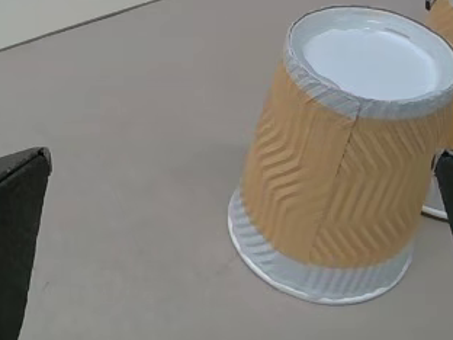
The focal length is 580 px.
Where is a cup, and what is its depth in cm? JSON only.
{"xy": [327, 202], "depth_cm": 18.0}
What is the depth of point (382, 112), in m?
0.16
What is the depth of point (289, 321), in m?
0.20
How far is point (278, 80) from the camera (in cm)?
18.1
